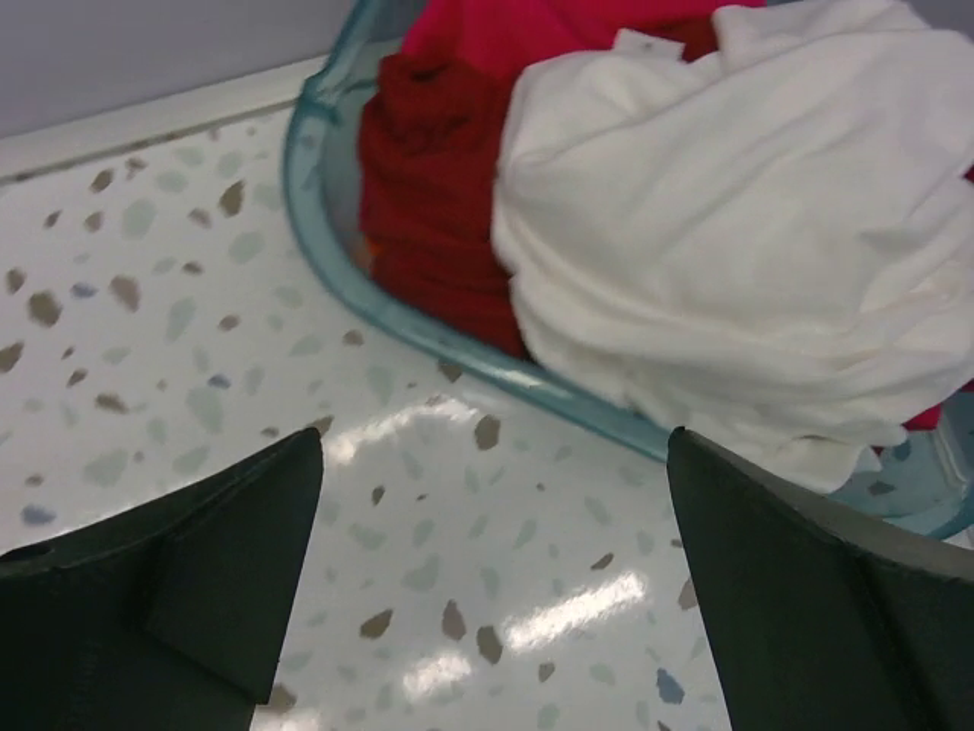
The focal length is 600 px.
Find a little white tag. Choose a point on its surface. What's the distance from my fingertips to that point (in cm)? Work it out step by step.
Where the fingertips would meet: pixel (493, 447), depth ≈ 14.9 cm
Little white tag: pixel (636, 38), depth ≈ 26.6 cm
Forward = object depth - fingertip depth = 26.6 - 14.9 = 11.7 cm
Right of the fingertips ≈ 6.3 cm
Down from the fingertips ≈ -16.9 cm
Total distance = √(forward² + right² + down²) = √(11.7² + 6.3² + (-16.9)²) = 21.5 cm
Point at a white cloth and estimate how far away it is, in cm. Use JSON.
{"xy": [735, 229], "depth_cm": 20.8}
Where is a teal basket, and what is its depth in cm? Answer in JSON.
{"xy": [323, 175], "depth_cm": 25.4}
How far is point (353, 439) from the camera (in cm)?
32.1
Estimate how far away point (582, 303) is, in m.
0.232
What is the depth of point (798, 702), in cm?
8.7
